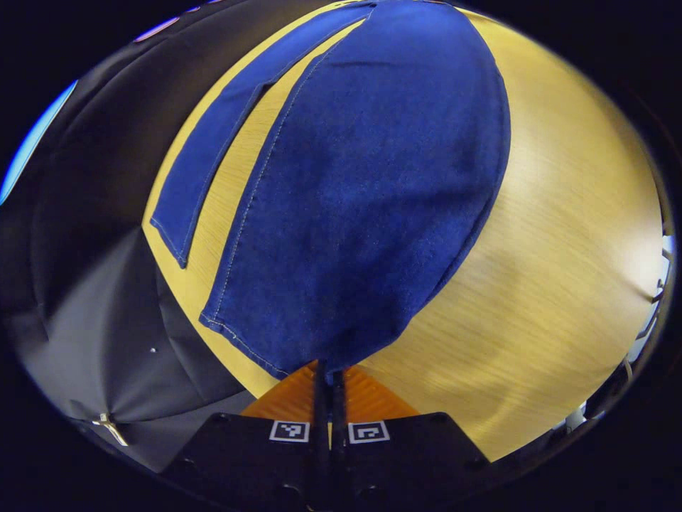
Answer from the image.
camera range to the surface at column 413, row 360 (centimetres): 10.7
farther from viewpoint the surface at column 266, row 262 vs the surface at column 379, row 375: surface at column 266, row 262
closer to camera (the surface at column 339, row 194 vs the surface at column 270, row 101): surface at column 339, row 194
